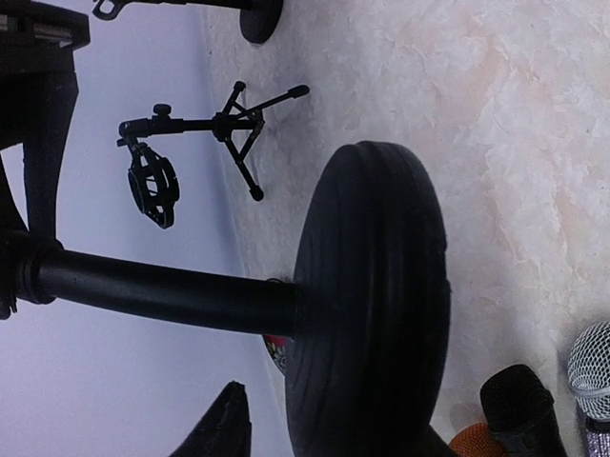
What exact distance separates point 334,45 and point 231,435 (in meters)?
0.344

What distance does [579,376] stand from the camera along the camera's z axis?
0.129m

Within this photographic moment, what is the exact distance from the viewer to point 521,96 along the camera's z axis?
6.77 inches

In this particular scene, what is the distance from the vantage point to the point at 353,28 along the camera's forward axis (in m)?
0.285

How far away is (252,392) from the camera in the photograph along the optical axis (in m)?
0.587

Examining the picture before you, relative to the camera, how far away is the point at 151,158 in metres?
0.328

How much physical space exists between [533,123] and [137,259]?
22.83 inches

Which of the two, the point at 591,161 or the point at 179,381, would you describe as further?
the point at 179,381

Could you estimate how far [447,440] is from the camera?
0.255m

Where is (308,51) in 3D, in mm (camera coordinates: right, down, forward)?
(3, -203, 350)

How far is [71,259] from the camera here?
9.8cm

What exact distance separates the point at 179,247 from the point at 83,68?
42.8cm

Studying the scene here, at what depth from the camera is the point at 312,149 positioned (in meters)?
0.372

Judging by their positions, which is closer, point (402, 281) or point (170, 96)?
point (402, 281)

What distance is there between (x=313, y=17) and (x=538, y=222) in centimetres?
31.3

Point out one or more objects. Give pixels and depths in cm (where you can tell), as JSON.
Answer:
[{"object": "small tripod stand", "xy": [233, 129]}, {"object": "pole", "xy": [161, 290], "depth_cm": 9.9}, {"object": "disc", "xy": [372, 305]}]

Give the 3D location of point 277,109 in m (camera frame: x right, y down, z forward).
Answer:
(-0.037, -0.158, 0.422)
